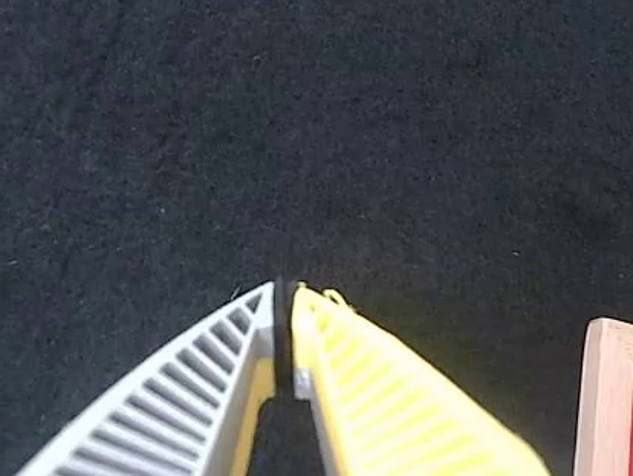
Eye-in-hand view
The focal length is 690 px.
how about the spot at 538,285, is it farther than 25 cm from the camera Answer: no
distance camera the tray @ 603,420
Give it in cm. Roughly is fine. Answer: 18
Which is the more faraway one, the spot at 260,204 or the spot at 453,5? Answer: spot at 453,5
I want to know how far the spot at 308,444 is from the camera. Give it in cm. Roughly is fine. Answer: 17
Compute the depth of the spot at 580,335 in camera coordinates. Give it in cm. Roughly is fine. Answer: 19
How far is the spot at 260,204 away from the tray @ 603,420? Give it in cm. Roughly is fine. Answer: 10
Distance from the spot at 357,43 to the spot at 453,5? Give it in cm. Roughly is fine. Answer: 4
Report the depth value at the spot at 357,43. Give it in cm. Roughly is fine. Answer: 21
